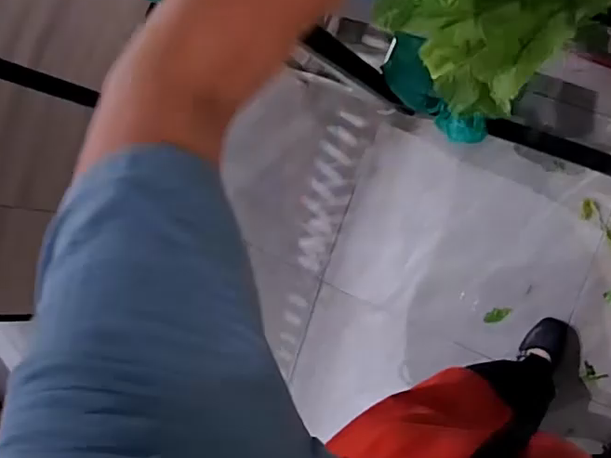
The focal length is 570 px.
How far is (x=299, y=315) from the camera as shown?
1.377m

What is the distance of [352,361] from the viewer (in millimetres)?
1305

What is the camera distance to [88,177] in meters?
0.237

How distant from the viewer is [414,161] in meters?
1.331

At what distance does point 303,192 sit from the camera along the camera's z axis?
145.1cm

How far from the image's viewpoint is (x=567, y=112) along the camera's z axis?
1.145 meters

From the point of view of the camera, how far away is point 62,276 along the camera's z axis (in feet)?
0.673

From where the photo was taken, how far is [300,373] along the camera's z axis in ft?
4.400
